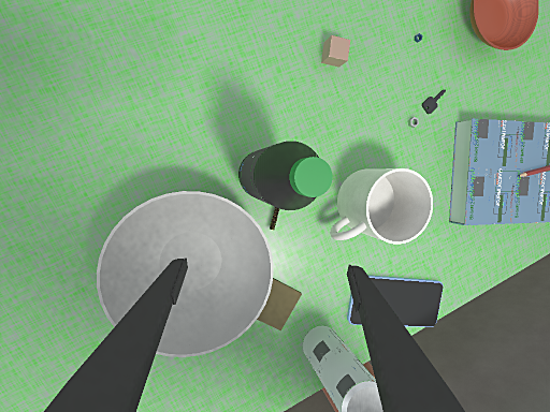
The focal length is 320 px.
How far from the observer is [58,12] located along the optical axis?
0.347 m

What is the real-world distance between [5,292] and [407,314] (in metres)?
0.528

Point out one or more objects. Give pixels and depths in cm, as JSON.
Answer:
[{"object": "bolt", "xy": [274, 219], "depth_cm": 41.9}, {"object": "tile", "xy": [279, 305], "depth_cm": 43.7}, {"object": "mug", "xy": [388, 205], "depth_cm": 46.4}, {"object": "bottle", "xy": [278, 175], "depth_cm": 26.3}, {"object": "nut", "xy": [416, 121], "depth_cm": 46.1}, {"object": "can", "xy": [341, 371], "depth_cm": 36.0}]

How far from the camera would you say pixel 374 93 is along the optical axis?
0.445m

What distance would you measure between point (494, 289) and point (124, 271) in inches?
33.27

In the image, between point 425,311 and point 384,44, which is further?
point 425,311

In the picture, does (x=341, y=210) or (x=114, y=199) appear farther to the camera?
(x=341, y=210)

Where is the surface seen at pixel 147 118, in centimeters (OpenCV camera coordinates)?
(-15.1, -10.4, 37.9)

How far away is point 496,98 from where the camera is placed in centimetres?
49.5

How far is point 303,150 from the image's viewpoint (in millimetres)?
273

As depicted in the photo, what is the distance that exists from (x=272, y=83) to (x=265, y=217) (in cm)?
17.4

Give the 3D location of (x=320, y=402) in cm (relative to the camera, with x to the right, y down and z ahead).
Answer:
(9.7, 42.0, 67.9)

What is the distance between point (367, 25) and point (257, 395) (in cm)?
53.5

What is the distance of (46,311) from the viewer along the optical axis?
0.375m

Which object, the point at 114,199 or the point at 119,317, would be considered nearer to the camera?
the point at 119,317

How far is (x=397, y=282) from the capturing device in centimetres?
47.7

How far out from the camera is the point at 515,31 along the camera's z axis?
0.474 metres

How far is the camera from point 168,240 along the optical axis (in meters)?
0.395
